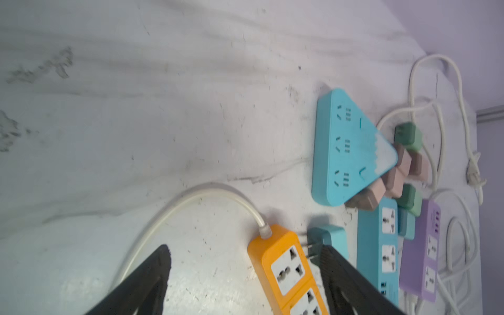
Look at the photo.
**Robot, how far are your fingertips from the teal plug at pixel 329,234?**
0.165 metres

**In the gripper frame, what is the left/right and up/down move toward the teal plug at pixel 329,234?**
0.103 metres to the right / 0.092 metres down

